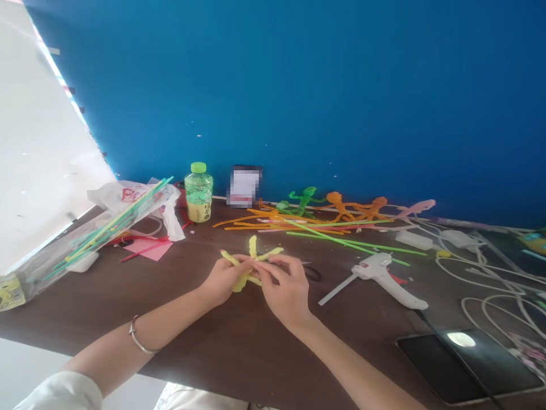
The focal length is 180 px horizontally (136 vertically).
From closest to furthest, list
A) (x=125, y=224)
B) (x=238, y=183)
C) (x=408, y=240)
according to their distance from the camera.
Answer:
(x=125, y=224) < (x=238, y=183) < (x=408, y=240)

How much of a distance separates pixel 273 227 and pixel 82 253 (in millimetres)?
444

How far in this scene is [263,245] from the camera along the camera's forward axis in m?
0.451

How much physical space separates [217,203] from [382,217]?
44.4cm

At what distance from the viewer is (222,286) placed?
276 millimetres

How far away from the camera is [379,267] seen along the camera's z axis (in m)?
0.463

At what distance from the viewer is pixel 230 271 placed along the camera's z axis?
0.291 meters

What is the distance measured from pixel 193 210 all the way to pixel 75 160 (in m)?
0.334

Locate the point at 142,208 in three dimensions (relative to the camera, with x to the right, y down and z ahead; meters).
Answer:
(-0.290, 0.011, 0.349)

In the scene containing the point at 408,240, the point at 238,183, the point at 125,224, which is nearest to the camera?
the point at 125,224

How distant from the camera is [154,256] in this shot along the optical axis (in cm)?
33.6

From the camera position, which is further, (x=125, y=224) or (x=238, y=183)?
(x=238, y=183)

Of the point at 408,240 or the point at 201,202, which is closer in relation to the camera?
the point at 201,202

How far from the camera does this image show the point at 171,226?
0.344 m

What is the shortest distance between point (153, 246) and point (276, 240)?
29.6cm

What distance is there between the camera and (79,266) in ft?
0.808

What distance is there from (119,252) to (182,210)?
19.9 centimetres

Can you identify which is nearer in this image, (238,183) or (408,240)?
(238,183)

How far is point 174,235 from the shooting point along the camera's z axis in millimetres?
350

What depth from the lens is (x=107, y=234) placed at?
0.300 m

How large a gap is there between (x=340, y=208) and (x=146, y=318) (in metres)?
0.540

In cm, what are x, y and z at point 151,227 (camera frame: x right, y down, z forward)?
(-29.7, 7.6, 39.2)

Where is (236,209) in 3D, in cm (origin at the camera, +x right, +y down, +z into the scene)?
(-10.1, 1.9, 52.6)
